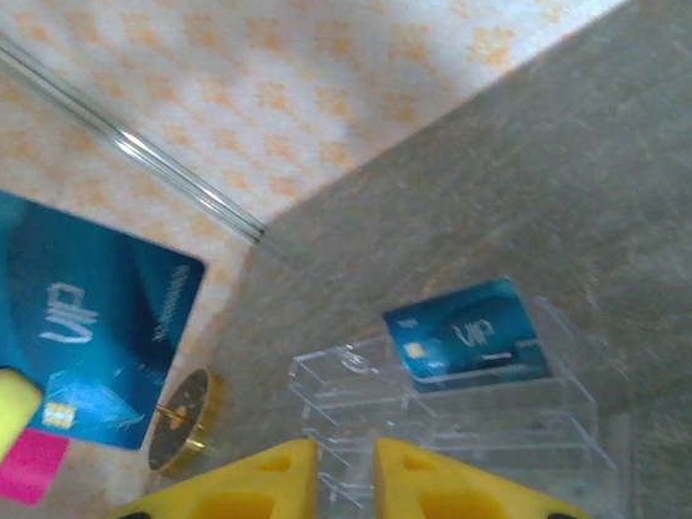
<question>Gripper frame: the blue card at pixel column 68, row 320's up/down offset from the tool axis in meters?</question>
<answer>Up: 0.005 metres.</answer>
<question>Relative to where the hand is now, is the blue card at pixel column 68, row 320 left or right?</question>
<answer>Left.</answer>
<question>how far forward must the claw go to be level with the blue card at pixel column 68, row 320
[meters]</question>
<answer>0.043 metres.</answer>
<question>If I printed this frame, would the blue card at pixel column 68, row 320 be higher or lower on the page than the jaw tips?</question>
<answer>Higher.</answer>
